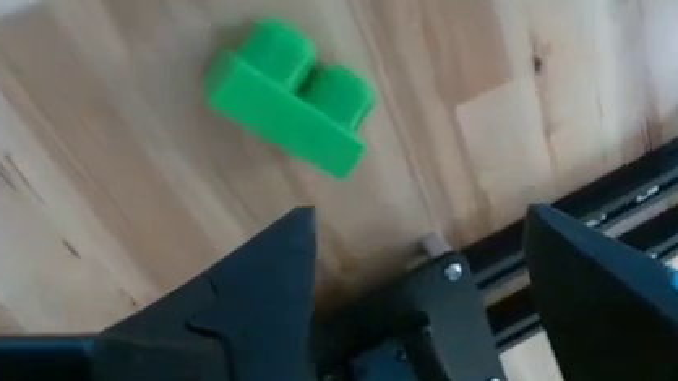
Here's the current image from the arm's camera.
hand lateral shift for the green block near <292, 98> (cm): left 4.2
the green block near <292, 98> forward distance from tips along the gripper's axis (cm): 9.1
